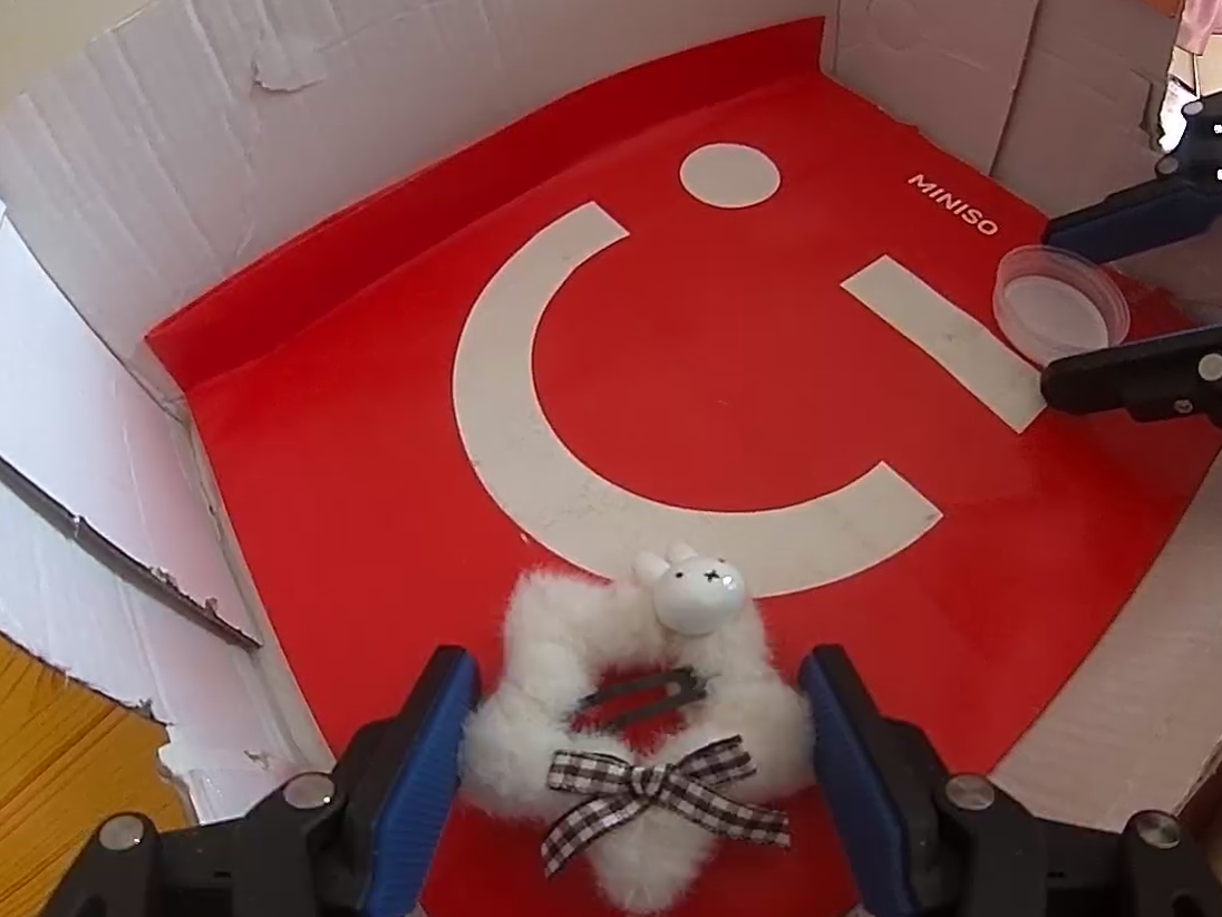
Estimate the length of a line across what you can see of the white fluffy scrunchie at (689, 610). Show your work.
Real size: about 4.9 cm
Edge pixels: (487, 697), (774, 669)
Size in the image = sqrt((774 - 487)^2 + (697 - 669)^2) = 288 px
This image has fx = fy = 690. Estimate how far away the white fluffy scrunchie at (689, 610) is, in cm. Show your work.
Distance from the camera = focal length * real size / size in the image = 690 * 4.9 / 288 = 11.7 cm
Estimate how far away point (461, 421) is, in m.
0.16
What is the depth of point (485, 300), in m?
0.18
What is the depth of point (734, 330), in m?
0.17
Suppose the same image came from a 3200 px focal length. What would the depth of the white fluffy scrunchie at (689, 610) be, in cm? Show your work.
Distance from the camera = focal length * real size / size in the image = 3200 * 4.9 / 288 = 54.4 cm
